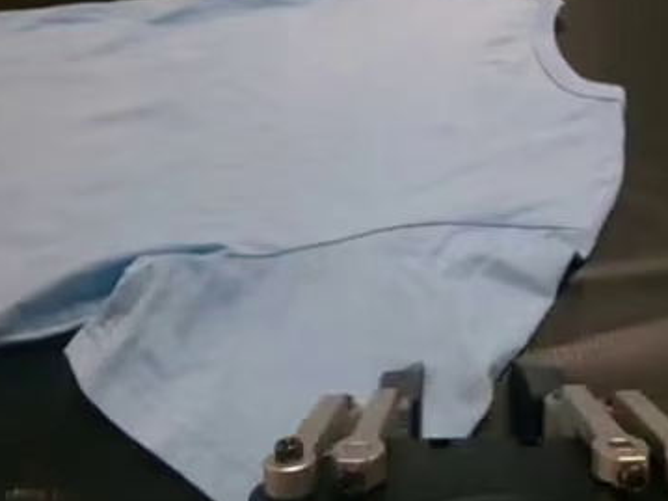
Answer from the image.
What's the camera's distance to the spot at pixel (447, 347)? 233 mm.
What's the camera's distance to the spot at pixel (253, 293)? 282 mm.
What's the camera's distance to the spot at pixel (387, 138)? 358 mm.
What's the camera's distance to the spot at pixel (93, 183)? 375 mm.
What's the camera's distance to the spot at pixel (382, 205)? 312 mm.
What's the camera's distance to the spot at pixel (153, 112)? 434 mm.
